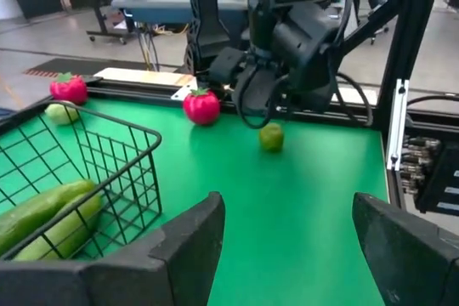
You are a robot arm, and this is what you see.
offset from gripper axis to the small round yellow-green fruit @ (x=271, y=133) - left by 1 millimeter; down by 67 millimeters
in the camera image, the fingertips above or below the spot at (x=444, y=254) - above
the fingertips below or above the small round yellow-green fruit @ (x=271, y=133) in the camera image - below
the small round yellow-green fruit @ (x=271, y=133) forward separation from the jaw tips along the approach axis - 352 millimeters
